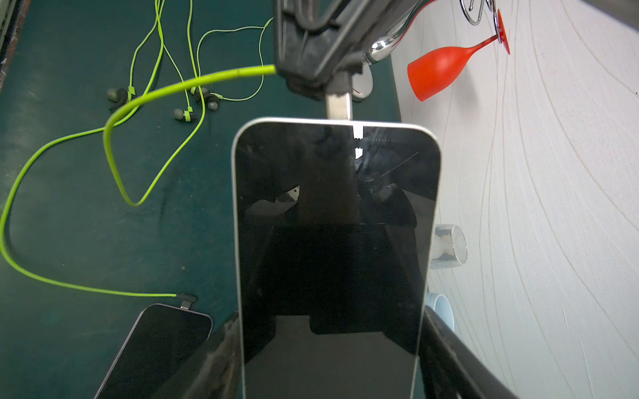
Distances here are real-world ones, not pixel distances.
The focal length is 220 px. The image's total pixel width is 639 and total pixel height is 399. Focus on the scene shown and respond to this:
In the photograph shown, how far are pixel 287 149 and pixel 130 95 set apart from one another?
294mm

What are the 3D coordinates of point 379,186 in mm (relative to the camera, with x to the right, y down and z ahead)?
(20, -3, 83)

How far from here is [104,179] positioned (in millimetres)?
232

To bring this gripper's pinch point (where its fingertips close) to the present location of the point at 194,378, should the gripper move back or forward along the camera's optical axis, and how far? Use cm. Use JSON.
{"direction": "back", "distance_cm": 2.6}

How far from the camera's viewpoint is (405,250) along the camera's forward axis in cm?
8.4

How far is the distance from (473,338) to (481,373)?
0.635 metres

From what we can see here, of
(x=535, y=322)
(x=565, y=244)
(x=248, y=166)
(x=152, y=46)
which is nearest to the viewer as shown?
(x=248, y=166)

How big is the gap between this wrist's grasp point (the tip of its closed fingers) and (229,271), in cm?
24.2

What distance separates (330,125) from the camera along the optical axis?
0.078 metres

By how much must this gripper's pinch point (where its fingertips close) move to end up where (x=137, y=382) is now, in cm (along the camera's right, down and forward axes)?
(-18.0, 11.6, 11.9)

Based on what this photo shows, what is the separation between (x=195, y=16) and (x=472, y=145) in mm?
626

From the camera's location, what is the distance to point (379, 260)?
0.084 meters

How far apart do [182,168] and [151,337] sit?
0.177 m

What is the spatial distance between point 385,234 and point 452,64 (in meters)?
0.510

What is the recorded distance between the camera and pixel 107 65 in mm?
256

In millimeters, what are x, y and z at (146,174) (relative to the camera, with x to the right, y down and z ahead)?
(-206, -23, 257)

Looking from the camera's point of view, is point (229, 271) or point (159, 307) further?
point (229, 271)

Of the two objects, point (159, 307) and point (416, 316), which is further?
point (159, 307)

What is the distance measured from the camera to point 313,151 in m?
0.080

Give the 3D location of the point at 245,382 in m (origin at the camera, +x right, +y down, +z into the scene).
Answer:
(-0.030, 0.067, 0.085)

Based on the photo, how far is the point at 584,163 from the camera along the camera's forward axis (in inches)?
16.00

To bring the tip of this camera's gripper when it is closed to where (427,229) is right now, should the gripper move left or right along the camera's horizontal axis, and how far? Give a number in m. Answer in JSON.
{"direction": "right", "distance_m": 0.038}

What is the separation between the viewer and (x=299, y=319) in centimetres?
8.6

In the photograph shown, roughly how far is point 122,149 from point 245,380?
10.93 inches

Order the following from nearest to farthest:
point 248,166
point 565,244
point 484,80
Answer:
point 248,166, point 565,244, point 484,80

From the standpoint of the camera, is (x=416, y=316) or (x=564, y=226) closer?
(x=416, y=316)

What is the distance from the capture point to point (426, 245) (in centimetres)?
8.4
